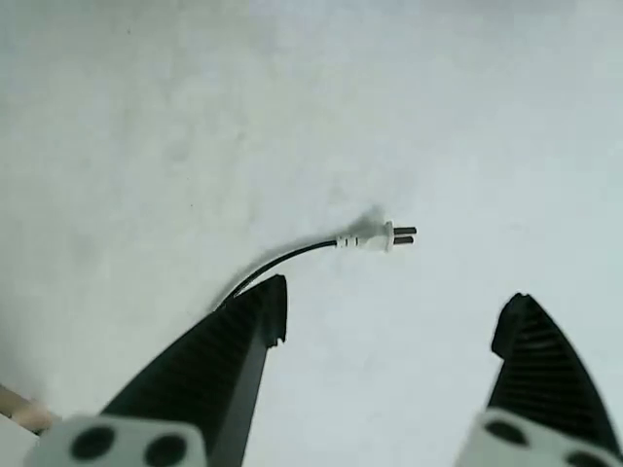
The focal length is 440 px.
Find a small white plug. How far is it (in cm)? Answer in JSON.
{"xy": [380, 237], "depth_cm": 29.9}
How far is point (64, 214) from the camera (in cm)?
24.4
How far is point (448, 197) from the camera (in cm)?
31.1
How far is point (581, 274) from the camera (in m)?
0.357
